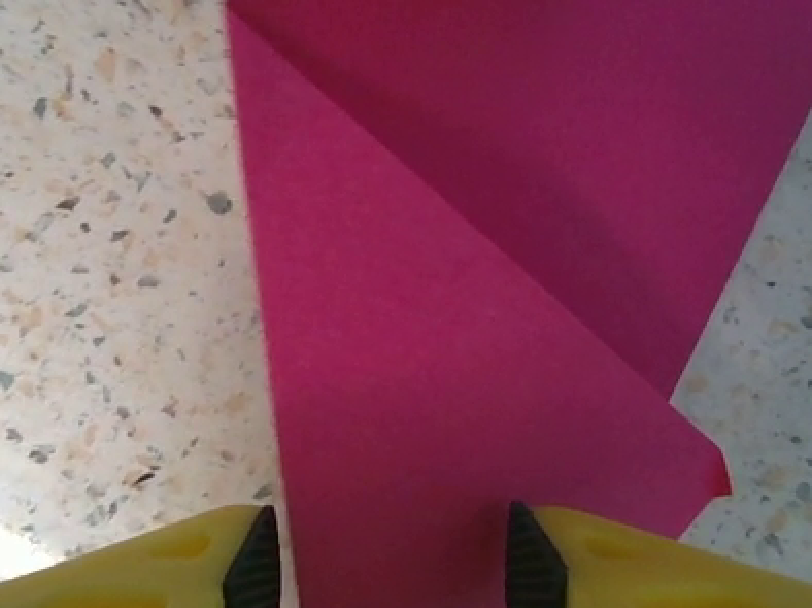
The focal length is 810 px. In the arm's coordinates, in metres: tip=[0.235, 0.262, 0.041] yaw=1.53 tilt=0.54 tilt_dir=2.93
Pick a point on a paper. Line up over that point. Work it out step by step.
Paper: at (514, 155)
Spot straight below the gripper: (383, 517)
Offset right in the picture ≈ 0.019 m
Offset up in the picture ≈ 0.049 m
Picture right, in the arm's axes = (cos(yaw), sin(yaw)) = (cos(1.53), sin(1.53)) = (0.041, 0.999)
Picture up, in the arm's axes = (-sin(yaw), cos(yaw)) = (-0.999, 0.041)
Move = offset right × picture right + offset up × picture up = 0.019 × (0.041, 0.999) + 0.049 × (-0.999, 0.041) = (-0.048, 0.021) m
New position = tip + move = (0.235, 0.262) + (-0.048, 0.021) = (0.187, 0.283) m
Distance to move = √((-0.048)² + 0.021²) = 0.052 m
Already lined up (within 0.02 m)? 0.052 ≥ 0.02, so no
